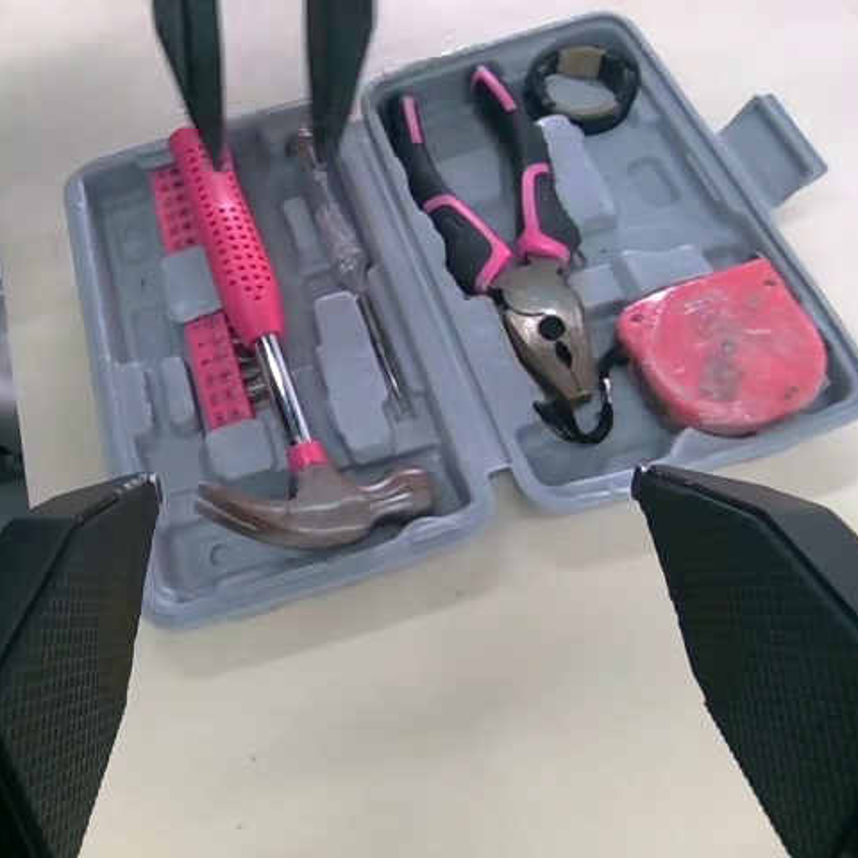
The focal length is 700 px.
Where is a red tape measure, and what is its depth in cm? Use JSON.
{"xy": [719, 349], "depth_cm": 22.2}
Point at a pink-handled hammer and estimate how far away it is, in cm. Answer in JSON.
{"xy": [249, 269], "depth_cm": 25.0}
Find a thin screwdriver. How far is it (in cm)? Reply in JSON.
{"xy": [347, 269], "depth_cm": 25.7}
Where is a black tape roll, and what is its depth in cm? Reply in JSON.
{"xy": [581, 81], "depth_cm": 28.8}
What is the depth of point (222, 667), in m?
0.216
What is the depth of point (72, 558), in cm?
7.1
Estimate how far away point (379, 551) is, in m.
0.212
